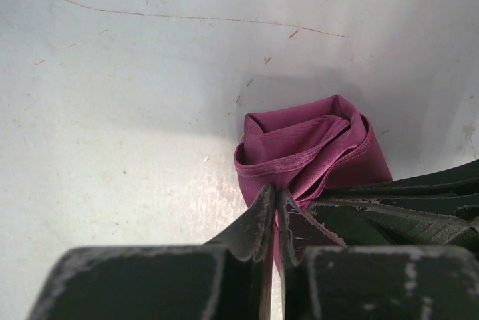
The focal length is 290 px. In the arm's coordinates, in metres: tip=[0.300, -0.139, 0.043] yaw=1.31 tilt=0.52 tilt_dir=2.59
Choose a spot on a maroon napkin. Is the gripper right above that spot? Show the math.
Maroon napkin: at (308, 150)
Going straight down, the gripper lands at: (268, 168)
Error right in the image ≈ 0.017 m
Error up in the image ≈ 0.023 m
Image right, in the arm's axes = (cos(yaw), sin(yaw)) = (cos(1.31), sin(1.31)) = (0.258, 0.966)
Image up, in the arm's axes = (-sin(yaw), cos(yaw)) = (-0.966, 0.258)
Move = error right × image right + error up × image up = 0.017 × (0.258, 0.966) + 0.023 × (-0.966, 0.258) = (-0.018, 0.022) m
Goal = tip + move = (0.300, -0.139) + (-0.018, 0.022) = (0.282, -0.117) m
Distance to move = √((-0.018)² + 0.022²) = 0.028 m
Lined up (within 0.02 m)? 0.028 ≥ 0.02, so no
